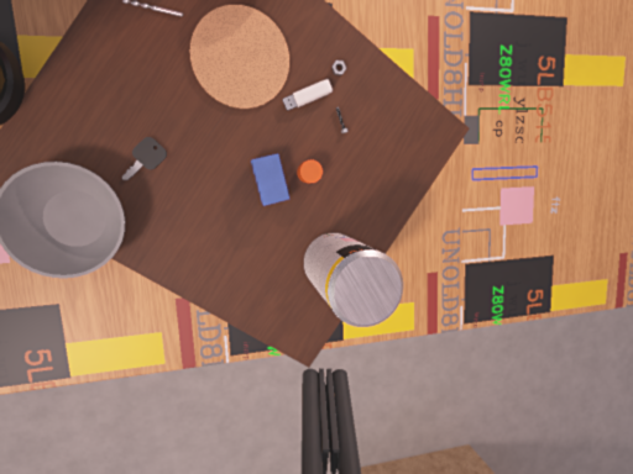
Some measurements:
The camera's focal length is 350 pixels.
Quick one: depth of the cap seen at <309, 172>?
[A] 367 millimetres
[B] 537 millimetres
A
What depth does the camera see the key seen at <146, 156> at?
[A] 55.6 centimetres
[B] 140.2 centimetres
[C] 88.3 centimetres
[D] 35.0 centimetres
D
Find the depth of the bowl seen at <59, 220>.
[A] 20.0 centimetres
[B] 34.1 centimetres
B
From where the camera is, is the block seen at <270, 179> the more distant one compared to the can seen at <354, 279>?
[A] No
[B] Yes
B
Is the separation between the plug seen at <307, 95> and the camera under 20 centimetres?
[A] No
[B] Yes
A
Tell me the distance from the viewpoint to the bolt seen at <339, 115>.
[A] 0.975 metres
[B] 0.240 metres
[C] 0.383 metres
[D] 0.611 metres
C
